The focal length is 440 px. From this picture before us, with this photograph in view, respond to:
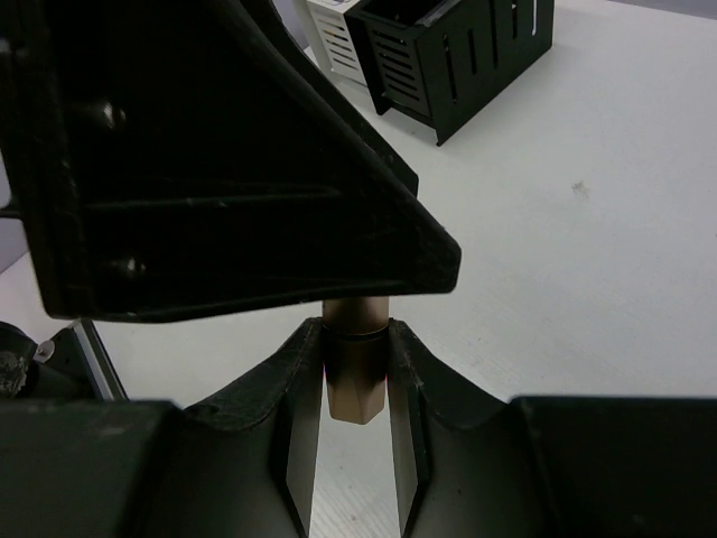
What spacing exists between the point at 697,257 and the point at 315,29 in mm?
461

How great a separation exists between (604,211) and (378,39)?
0.885ft

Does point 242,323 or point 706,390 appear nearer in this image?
point 706,390

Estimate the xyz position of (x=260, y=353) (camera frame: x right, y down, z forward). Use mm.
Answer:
(-87, 80, 411)

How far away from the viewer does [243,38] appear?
8.1 cm

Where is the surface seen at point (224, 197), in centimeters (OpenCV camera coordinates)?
(-2.7, -1.4, 9.2)

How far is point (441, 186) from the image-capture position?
448 mm

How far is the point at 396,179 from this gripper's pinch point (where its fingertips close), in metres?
0.07

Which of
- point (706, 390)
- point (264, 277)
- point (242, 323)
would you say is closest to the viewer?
point (264, 277)

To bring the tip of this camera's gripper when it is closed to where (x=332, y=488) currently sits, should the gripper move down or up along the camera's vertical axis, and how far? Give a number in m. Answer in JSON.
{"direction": "down", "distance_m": 0.144}

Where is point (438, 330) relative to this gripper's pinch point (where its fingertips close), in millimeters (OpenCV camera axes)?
(70, 31, 218)

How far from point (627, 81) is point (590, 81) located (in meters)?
0.03

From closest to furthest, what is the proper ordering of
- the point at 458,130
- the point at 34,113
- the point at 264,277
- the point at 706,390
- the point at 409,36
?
the point at 34,113 < the point at 264,277 < the point at 706,390 < the point at 409,36 < the point at 458,130

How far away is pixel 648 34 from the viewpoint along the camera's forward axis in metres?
0.47

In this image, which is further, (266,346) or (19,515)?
(266,346)

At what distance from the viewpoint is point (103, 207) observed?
0.279 ft

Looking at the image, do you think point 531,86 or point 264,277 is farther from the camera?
point 531,86

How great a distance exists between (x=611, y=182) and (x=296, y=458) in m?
0.40

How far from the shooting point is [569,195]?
0.40 metres

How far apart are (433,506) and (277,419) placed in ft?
0.09

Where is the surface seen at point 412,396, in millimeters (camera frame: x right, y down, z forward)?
(11, 24, 82)

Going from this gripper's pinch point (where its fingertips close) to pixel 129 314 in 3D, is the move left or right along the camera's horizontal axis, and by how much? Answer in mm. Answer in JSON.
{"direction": "left", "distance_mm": 48}

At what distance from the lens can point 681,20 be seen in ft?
1.52

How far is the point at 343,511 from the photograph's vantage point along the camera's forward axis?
31.6cm

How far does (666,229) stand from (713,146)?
0.10 meters

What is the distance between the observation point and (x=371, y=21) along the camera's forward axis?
419 mm

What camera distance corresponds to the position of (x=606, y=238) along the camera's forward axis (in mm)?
363
